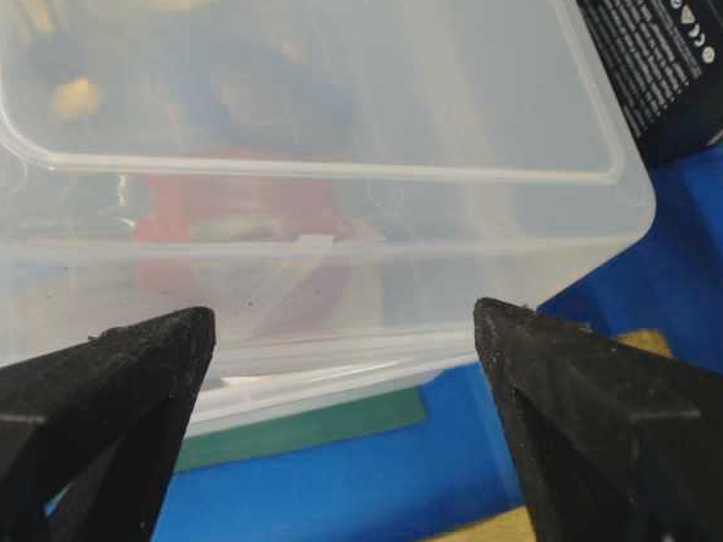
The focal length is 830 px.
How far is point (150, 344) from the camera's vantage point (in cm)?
11.7

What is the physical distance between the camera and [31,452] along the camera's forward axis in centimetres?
8.2

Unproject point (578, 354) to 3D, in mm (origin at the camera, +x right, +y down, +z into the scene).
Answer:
(29, 11, 109)

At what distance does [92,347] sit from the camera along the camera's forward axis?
0.377 feet

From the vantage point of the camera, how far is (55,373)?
10.3 cm

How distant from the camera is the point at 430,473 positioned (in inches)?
12.86

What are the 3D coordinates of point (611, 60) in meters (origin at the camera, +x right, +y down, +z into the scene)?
(0.106, -0.089, 0.354)

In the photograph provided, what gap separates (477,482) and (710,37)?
0.187 m

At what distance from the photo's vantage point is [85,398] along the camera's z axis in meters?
0.095

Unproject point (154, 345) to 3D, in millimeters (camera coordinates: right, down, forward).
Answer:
(-30, 11, 118)

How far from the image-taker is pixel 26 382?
0.099m

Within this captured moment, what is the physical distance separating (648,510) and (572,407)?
20 mm

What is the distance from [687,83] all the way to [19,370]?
0.919 feet

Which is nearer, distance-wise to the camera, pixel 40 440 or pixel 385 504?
pixel 40 440

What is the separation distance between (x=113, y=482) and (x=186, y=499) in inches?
7.92

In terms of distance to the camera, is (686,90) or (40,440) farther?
(686,90)

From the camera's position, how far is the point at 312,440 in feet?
1.067

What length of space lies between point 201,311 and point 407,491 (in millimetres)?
196

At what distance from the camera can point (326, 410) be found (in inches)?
13.02

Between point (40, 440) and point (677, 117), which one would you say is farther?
point (677, 117)
